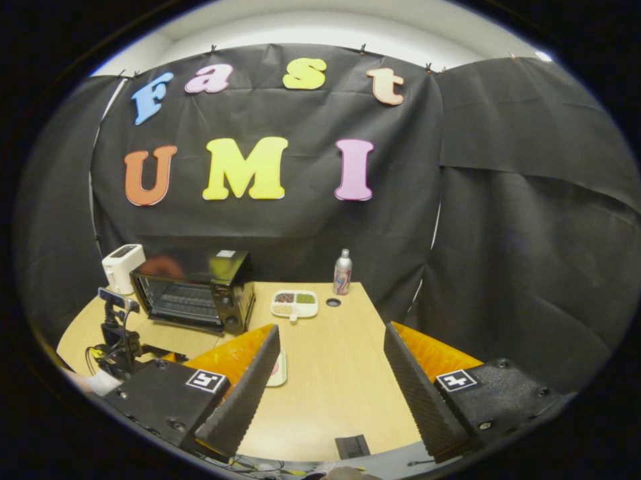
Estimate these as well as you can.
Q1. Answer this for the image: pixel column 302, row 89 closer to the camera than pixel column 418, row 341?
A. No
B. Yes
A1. A

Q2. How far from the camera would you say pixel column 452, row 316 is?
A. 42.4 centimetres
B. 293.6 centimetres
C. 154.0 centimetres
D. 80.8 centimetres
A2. D

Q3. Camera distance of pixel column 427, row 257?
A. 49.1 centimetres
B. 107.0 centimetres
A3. B

